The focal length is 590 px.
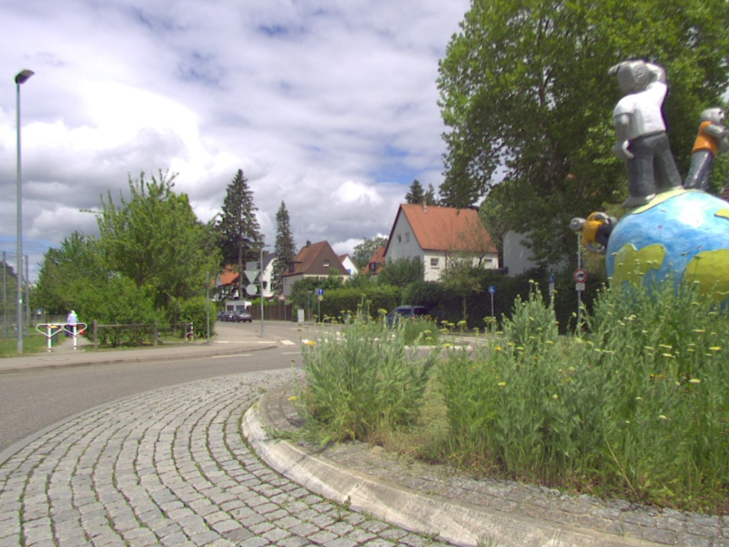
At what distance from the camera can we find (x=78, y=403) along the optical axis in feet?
30.7

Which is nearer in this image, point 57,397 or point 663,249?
point 663,249

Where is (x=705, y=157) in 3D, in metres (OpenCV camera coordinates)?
(4.74, -1.55, 8.28)

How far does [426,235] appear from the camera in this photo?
59.5 meters

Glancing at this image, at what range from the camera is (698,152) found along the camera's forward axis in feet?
27.9

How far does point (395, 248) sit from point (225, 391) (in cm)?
5273

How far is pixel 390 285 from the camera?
55259 millimetres

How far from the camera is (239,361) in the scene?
18.5 meters

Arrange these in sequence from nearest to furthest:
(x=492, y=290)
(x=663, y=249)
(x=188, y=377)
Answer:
(x=663, y=249), (x=188, y=377), (x=492, y=290)

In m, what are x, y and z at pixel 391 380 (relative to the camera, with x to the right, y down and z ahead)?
(0.25, 0.99, 5.53)

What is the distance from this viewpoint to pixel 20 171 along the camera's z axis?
697 inches

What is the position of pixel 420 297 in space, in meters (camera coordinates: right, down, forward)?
(4.20, 1.75, 43.98)

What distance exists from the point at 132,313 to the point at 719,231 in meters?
19.6

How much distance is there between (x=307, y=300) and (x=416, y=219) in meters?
16.8

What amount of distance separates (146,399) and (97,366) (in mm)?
7172

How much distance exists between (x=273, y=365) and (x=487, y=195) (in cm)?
2699

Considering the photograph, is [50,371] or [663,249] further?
[50,371]

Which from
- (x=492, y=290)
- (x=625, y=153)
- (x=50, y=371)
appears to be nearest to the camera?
(x=625, y=153)

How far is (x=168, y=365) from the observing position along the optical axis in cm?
1676

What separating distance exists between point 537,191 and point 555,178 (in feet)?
11.3

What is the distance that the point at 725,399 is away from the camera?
381 cm

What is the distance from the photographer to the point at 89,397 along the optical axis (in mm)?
10032
